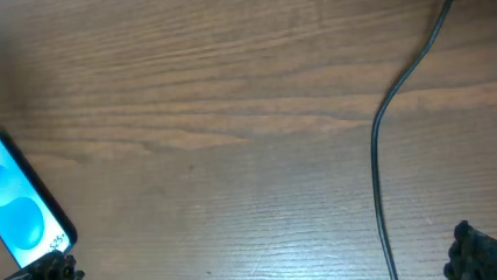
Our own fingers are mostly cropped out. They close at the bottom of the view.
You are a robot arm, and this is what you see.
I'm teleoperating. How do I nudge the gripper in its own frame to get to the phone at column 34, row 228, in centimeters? left: 21.9 cm, down: 17.5 cm, forward: 23.7 cm
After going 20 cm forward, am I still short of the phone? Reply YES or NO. YES
